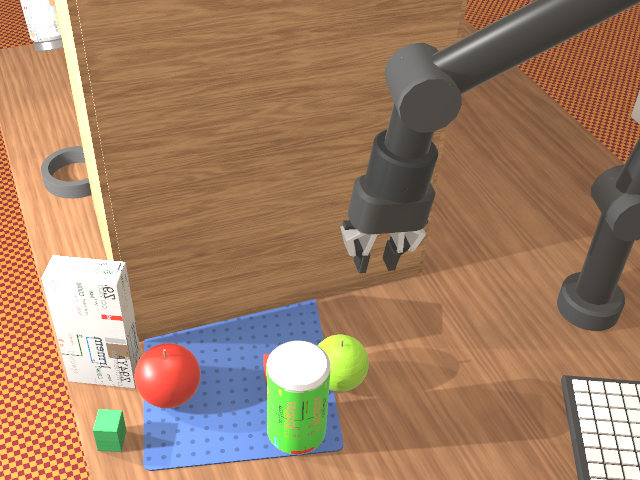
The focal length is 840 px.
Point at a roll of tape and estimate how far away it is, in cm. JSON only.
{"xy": [65, 186], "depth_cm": 121.7}
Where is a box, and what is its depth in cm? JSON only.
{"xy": [93, 319], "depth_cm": 91.0}
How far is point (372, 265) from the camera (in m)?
1.10
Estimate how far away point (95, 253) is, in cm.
115.1
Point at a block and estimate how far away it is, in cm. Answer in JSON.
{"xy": [109, 430], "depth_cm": 89.8}
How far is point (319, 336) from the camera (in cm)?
105.4
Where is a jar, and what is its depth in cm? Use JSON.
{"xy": [42, 24], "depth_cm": 127.6}
